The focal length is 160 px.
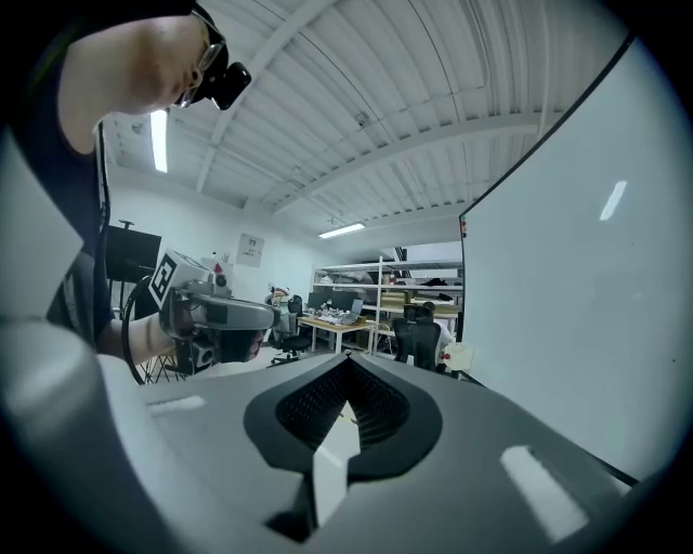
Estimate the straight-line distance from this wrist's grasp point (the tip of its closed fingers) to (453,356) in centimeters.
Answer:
80.3

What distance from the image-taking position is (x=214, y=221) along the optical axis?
7.576 ft

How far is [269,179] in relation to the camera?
7.241 ft

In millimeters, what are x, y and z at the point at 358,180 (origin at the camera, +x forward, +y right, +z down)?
(2173, 148, -1381)

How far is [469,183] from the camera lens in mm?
1803

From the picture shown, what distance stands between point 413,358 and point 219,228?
3.448m

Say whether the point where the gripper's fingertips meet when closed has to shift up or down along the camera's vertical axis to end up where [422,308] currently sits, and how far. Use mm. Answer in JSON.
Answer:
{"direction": "down", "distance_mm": 265}

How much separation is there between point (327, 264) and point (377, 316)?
212.8 cm

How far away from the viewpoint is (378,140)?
1.478 meters

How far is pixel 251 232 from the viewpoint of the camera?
2737 millimetres

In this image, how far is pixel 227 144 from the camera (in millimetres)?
1449

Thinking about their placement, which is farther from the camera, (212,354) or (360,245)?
(360,245)

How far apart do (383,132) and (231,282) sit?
2975 millimetres

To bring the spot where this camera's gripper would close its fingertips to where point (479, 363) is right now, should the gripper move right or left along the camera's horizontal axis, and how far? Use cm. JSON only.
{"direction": "right", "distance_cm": 58.9}

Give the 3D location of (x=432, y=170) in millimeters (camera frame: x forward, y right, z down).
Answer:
(1756, 1078, -1350)

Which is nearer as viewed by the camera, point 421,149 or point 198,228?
point 421,149

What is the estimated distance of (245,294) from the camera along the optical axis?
8.501 ft

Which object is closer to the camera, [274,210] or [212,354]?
[212,354]

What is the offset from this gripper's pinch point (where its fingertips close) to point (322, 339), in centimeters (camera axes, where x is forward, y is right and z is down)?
(349.8, -60.6, 142.7)

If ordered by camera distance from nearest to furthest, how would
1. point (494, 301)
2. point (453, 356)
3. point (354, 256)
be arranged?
1. point (494, 301)
2. point (453, 356)
3. point (354, 256)

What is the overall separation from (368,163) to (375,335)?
264.6 cm

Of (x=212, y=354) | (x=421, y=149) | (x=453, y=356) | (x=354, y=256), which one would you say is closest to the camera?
(x=212, y=354)

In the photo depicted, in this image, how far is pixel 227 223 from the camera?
247.5 cm

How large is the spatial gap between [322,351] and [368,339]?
3.138 ft

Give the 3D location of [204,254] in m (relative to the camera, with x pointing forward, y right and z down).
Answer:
(2.169, -2.383, -0.338)

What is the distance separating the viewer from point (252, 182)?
89.33 inches

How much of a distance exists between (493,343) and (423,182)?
7.370 feet
